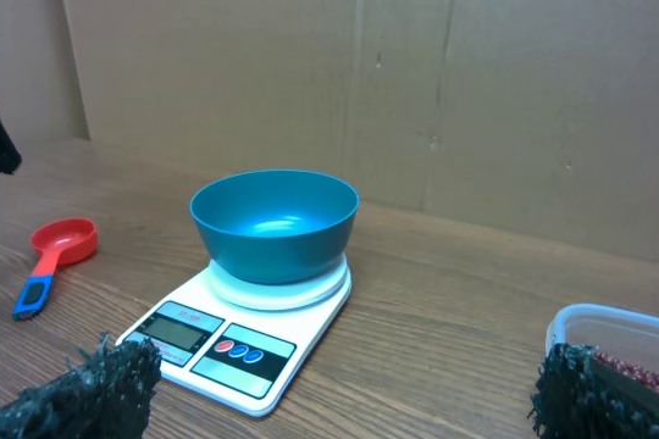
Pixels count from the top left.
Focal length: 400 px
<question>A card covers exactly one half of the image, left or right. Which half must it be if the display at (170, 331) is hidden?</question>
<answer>Left</answer>
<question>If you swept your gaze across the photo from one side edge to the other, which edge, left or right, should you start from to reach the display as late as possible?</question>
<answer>Right</answer>
